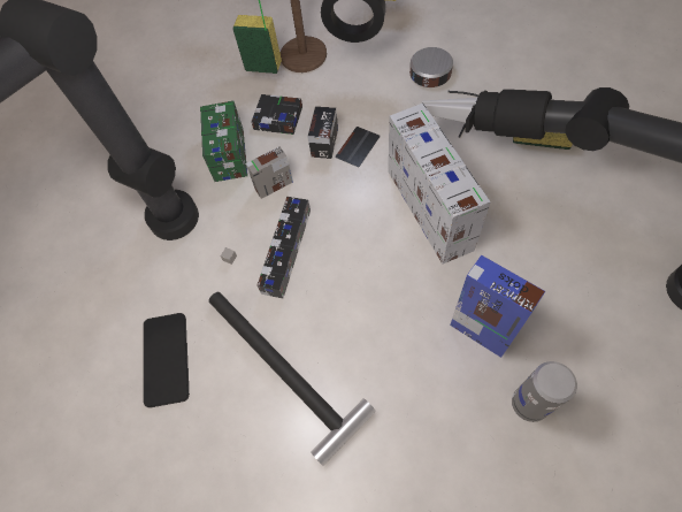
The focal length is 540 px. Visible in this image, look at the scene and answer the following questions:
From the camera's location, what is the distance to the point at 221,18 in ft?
4.095

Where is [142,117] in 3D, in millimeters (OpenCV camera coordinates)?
(-422, -292, 1121)

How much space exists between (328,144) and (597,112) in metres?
0.444

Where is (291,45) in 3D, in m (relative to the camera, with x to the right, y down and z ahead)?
(-0.109, -0.458, 1.171)

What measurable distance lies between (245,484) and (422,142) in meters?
0.583

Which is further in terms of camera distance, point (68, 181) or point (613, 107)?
point (68, 181)

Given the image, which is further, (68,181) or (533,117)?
(68,181)

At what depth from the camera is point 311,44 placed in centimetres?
116.8

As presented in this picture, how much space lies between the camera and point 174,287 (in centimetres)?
93.1

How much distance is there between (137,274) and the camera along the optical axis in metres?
0.948

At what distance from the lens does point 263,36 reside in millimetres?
1012

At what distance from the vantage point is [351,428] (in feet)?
2.557

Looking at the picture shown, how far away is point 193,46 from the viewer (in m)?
1.211

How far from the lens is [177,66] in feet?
3.891

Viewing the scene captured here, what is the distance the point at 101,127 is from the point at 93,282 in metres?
0.336

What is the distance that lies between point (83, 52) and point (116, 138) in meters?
0.147
